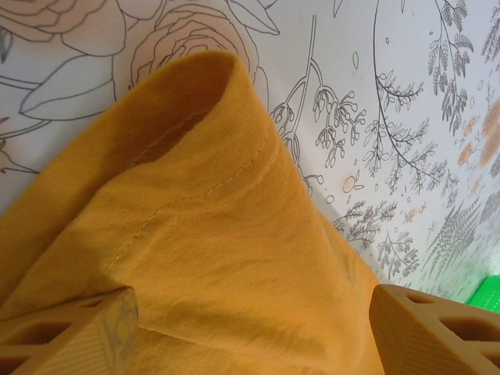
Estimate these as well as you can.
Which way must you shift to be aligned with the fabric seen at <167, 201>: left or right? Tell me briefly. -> Left, judging by the image.
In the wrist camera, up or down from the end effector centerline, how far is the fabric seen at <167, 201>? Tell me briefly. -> 3 cm up.
